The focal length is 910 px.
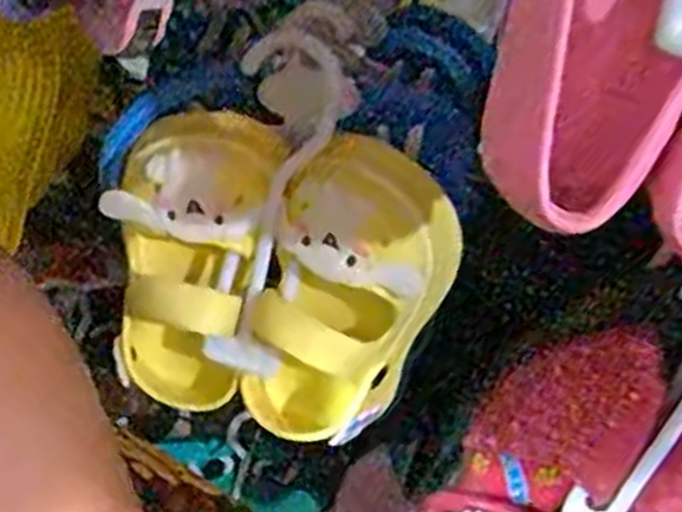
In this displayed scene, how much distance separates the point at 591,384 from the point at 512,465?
0.060 meters

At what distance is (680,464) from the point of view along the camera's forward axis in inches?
15.88

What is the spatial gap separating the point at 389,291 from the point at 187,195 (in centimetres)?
10.1

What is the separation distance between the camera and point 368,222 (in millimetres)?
404

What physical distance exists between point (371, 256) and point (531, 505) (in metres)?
0.155

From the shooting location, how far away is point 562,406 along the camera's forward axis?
0.437 meters

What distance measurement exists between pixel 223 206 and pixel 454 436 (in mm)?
173

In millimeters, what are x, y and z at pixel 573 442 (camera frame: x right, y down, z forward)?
(105, 87, 434)

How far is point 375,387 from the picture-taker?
443mm

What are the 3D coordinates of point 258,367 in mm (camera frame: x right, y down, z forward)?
(-41, 55, 446)

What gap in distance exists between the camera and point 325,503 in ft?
2.198

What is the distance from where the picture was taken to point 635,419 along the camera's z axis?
411 mm

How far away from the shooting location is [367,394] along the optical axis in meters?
0.440

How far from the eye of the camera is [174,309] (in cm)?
43.7

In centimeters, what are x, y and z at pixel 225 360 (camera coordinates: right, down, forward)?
(-5.8, 5.2, 45.0)

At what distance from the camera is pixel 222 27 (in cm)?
40.8

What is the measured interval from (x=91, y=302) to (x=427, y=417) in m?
0.188
